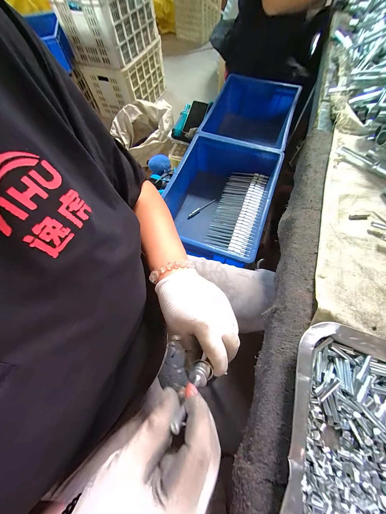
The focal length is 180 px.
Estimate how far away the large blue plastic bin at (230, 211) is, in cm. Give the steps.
Endpoints: (231, 141), (199, 256)
True size ~ 38.3 cm
Size in pixels = sqrt((231 - 199)**2 + (256 - 141)**2) = 119 px
Distance = focal length * true size / size in pixels = 180 * 38.3 / 119 = 57.9 cm
